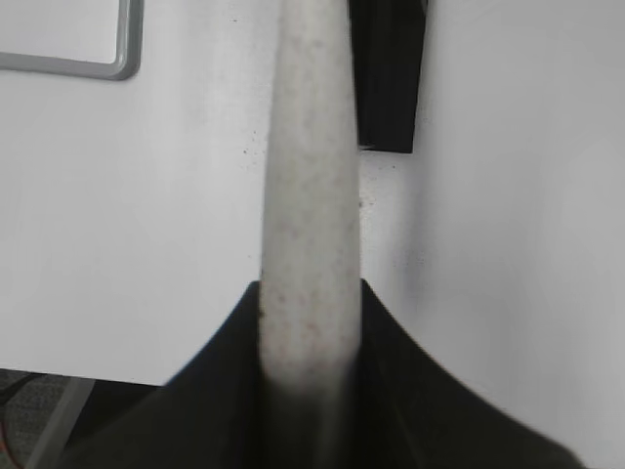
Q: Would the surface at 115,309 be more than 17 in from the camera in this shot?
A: no
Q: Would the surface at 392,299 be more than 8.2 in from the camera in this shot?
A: yes
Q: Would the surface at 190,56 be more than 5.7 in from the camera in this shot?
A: yes
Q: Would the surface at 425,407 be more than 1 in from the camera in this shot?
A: yes
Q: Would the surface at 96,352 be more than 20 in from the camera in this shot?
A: no
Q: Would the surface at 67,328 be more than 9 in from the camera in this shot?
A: yes
